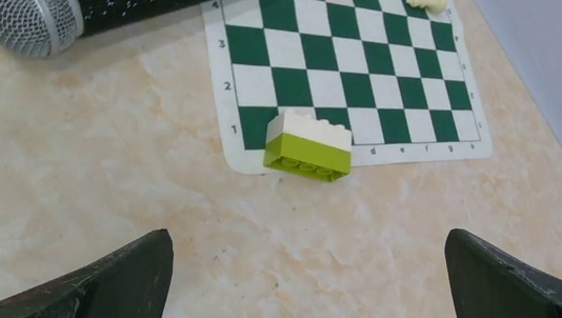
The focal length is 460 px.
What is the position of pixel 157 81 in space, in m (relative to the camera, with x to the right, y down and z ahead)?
(-0.092, -0.058, 0.354)

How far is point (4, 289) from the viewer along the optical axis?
0.899ft

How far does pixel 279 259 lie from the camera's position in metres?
0.36

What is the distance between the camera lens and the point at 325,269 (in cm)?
37.4

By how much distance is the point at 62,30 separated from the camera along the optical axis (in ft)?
0.96

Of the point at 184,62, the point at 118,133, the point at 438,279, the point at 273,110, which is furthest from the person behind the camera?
the point at 438,279

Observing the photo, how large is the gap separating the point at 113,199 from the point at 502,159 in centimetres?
43.5

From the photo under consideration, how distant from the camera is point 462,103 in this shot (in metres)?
0.52

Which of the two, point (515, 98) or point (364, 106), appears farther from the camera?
point (515, 98)

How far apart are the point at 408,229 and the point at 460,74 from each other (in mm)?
218

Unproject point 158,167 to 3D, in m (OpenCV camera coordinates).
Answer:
(-0.087, 0.007, 0.335)

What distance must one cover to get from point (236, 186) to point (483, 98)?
0.35 meters

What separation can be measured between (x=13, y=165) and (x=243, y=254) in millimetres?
161

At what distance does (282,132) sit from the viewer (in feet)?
1.16

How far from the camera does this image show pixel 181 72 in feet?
1.20

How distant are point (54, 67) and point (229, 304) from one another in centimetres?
20.3

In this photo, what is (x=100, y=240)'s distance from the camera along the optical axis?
11.97 inches

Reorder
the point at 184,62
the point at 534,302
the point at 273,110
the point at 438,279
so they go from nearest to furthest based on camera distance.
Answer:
the point at 534,302, the point at 184,62, the point at 273,110, the point at 438,279

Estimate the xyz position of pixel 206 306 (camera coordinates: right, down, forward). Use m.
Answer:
(-0.052, 0.104, 0.322)

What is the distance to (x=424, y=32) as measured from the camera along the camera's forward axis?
52.0 cm

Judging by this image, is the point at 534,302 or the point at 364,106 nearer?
the point at 534,302

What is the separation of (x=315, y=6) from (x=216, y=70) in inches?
5.33

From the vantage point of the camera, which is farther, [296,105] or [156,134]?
[296,105]
